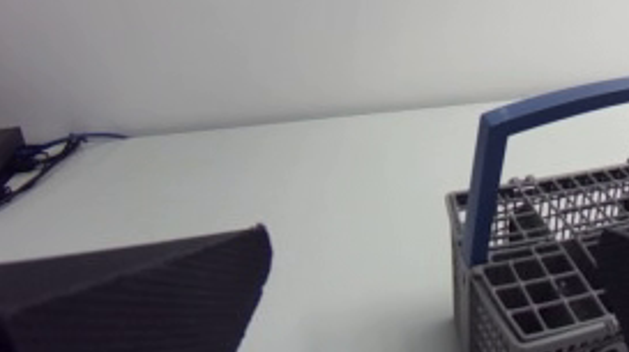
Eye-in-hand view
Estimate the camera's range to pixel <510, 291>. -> ~10.2 inches
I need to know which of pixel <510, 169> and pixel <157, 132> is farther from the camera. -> pixel <157, 132>
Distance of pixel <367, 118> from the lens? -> ~30.7 inches
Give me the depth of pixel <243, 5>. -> ~28.8 inches
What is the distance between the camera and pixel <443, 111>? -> ~30.2 inches
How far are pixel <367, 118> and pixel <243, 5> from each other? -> ~9.9 inches
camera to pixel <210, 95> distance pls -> ~31.6 inches
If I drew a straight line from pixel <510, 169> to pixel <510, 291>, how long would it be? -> ~14.5 inches
